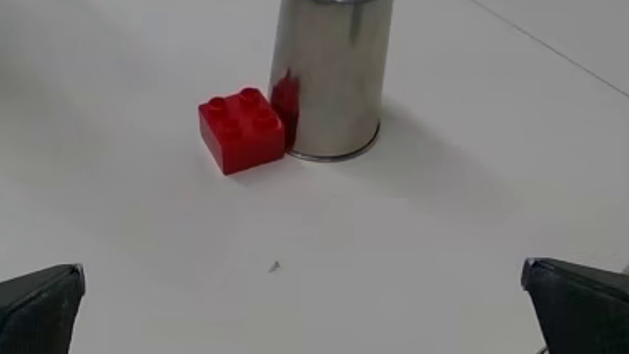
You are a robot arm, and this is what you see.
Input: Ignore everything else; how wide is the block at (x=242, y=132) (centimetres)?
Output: Approximately 3.4 centimetres
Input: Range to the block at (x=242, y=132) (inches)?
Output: Approximately 11.4 inches
